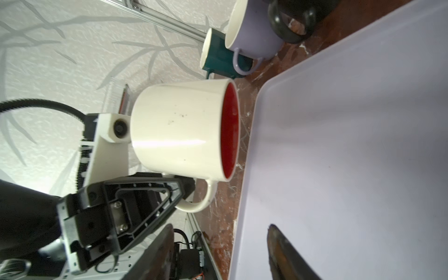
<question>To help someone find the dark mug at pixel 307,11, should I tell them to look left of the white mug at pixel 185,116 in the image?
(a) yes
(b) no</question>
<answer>(b)</answer>
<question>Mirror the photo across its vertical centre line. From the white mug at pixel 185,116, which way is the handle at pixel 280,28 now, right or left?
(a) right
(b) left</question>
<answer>(b)</answer>
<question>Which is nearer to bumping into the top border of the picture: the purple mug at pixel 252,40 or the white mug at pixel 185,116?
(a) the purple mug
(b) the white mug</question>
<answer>(a)</answer>
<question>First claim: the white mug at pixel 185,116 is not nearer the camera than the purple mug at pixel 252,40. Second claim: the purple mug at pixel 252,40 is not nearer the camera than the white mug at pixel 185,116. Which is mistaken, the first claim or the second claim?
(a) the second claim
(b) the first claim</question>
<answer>(b)</answer>
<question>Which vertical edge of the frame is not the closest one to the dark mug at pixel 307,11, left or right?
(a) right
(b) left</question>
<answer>(b)</answer>
